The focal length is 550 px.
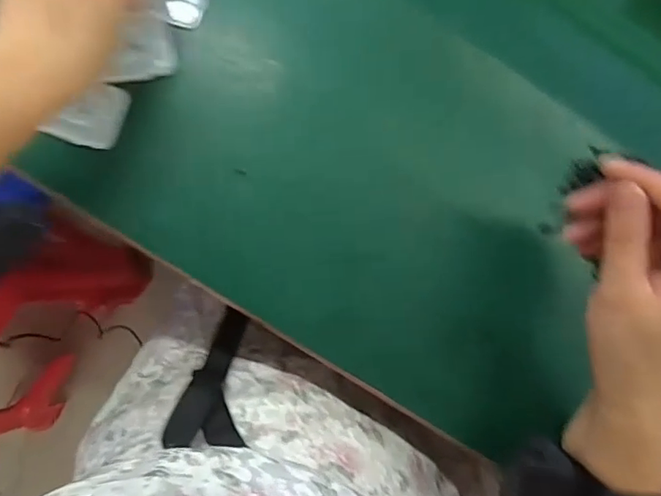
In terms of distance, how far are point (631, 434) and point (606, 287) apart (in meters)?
0.087

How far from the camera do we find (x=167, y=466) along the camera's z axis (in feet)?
0.751

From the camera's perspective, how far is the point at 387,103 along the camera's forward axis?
1.441ft

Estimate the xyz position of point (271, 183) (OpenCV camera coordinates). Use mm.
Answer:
(-52, -53, 467)

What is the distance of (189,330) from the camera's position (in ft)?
1.635

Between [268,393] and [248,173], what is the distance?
0.184m

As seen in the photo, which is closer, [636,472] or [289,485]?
[289,485]

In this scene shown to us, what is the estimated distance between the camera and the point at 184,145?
1.477 feet

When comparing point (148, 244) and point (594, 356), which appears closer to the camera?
point (594, 356)

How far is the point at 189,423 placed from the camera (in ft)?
1.203

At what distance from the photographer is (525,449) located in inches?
13.13

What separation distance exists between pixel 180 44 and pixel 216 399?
0.905 feet

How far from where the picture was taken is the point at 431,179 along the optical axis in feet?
1.421

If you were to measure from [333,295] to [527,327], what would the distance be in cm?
15.5

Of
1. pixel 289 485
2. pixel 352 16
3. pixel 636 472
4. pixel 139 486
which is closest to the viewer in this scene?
pixel 139 486

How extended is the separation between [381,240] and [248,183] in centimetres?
12.2

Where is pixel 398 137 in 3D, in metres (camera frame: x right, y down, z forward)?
(0.052, -0.085, 0.440)

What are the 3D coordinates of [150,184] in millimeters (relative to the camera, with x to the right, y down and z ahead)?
(-148, -50, 443)

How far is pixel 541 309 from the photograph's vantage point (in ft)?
1.287

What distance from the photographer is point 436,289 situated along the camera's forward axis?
43.3 centimetres

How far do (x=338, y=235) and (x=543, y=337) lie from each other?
17.7 centimetres

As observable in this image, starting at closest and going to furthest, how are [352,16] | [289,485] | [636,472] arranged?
1. [289,485]
2. [636,472]
3. [352,16]
